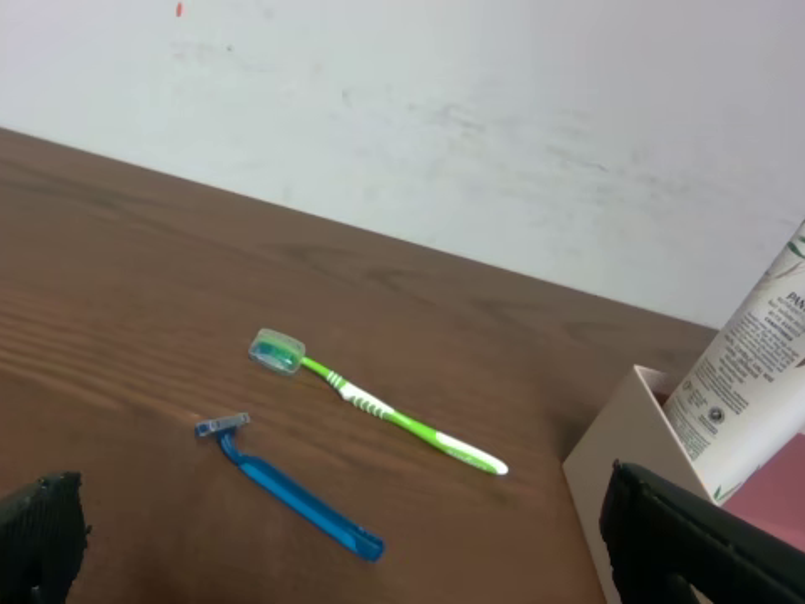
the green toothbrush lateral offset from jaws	Left by 1.4 inches
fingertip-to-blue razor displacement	Right by 0.3 inches, down by 6.1 inches, forward by 5.0 inches
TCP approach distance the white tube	5.1 inches
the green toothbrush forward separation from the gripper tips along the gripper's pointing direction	9.9 inches
